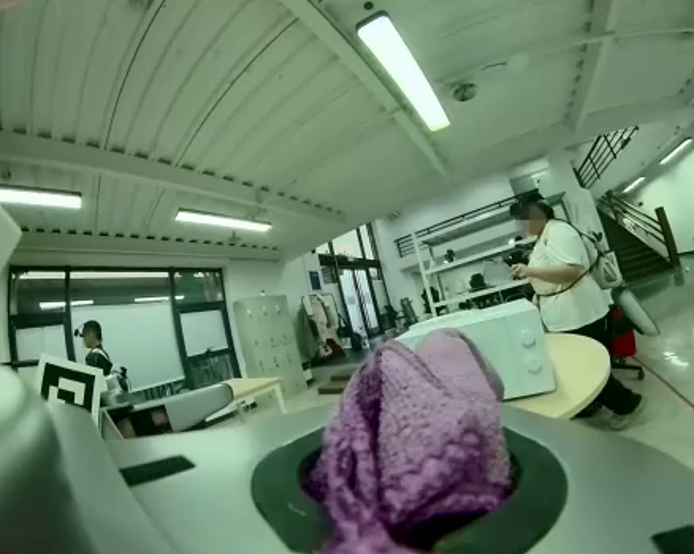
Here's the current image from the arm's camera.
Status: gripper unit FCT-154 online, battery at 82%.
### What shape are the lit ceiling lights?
They are long, narrow rectangles.

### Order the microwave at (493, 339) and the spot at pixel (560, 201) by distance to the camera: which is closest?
The microwave at (493, 339).

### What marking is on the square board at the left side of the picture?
It has a black-and-white blocky square pattern, like a fiducial marker.

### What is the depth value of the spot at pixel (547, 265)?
~0.97 m.

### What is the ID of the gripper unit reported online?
FCT-154

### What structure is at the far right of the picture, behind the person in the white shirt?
A staircase

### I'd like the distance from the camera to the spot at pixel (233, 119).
~1.81 m.

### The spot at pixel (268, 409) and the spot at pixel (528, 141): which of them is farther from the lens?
The spot at pixel (268, 409).

